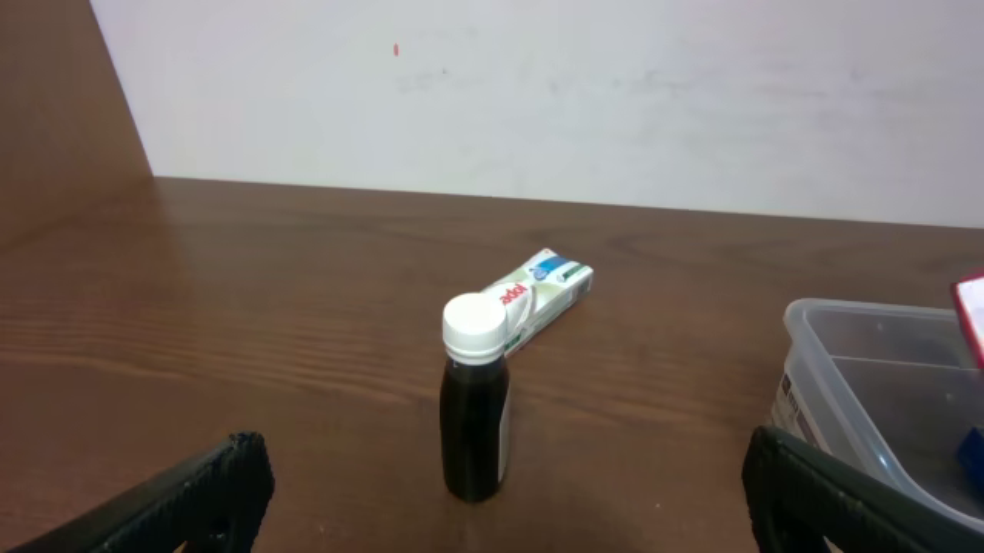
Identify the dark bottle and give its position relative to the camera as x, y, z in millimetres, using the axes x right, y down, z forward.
(-8, 45, 234)
